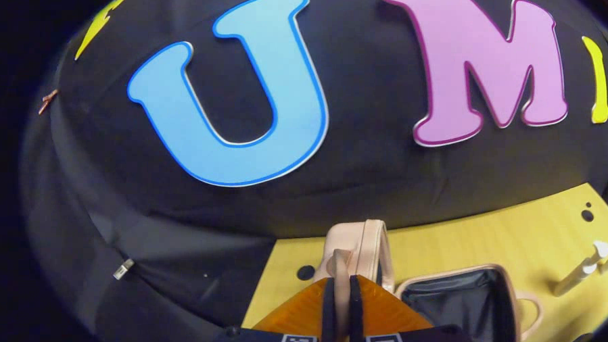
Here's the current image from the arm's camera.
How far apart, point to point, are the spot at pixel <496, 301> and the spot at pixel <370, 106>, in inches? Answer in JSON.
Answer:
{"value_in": 19.3}
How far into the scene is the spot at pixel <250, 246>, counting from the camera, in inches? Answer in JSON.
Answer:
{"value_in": 25.1}
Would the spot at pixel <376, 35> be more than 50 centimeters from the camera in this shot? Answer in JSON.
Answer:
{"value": false}
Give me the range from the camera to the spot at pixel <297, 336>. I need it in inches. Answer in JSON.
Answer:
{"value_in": 2.3}
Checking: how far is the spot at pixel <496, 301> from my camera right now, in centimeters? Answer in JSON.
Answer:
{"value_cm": 21.9}
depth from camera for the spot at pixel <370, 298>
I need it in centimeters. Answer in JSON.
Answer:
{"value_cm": 9.5}
